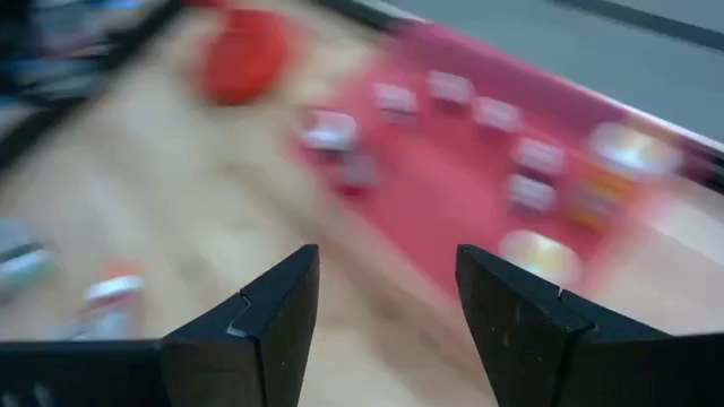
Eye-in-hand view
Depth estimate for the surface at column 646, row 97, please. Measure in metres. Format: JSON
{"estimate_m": 1.214}
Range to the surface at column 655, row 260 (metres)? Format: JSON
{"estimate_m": 0.274}
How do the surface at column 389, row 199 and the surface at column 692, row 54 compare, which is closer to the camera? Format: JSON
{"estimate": "surface at column 389, row 199"}
